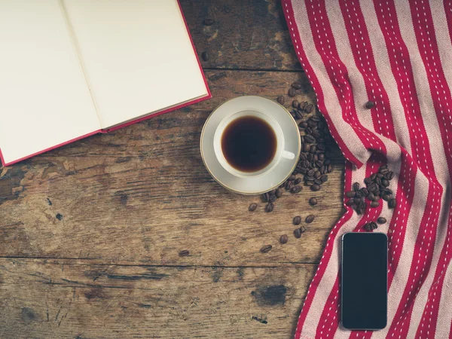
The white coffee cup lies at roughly thirty-three inches from the camera.
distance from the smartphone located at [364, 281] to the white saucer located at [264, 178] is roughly eight inches
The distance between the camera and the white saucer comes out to thirty-four inches.
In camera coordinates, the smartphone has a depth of thirty-four inches.
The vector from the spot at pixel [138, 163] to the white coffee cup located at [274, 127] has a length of eight inches.
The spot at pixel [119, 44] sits thirty-three inches from the camera.
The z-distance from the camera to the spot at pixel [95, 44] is thirty-three inches.
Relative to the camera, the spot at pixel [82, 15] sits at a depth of thirty-three inches.
